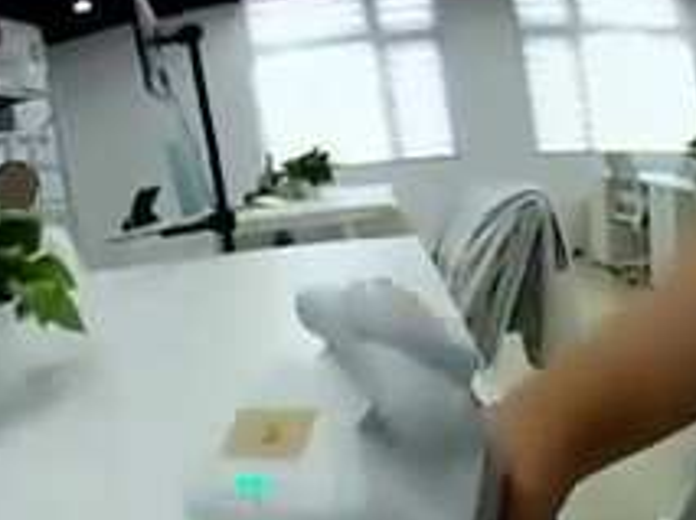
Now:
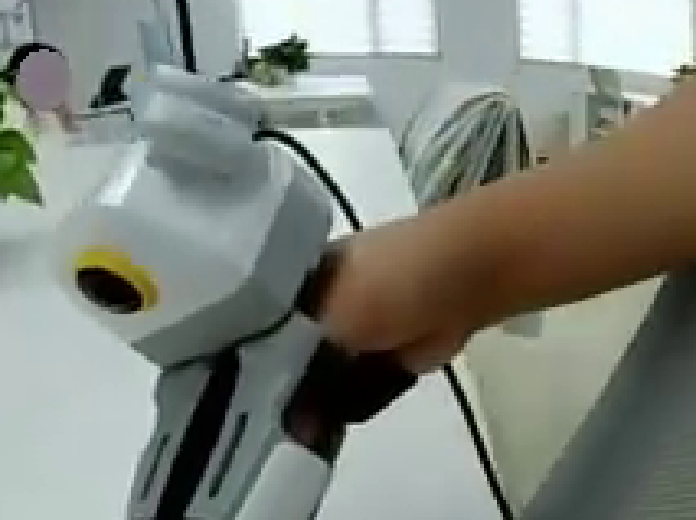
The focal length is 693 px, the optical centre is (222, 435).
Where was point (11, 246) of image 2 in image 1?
[53, 375]
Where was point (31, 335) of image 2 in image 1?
[82, 467]
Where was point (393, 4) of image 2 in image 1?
[409, 108]
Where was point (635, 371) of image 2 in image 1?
out of view
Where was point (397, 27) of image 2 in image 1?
[414, 131]
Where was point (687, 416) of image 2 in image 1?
out of view
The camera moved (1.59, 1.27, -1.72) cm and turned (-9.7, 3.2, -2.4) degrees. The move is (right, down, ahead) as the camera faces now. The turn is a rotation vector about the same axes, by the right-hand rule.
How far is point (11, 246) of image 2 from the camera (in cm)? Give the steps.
In image 1: (53, 375)
Lens distortion: too large to triangulate
Estimated depth: about 90.2 cm
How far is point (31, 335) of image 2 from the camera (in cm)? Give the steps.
In image 1: (82, 467)
Lens distortion: too large to triangulate
Estimated depth: about 61.8 cm
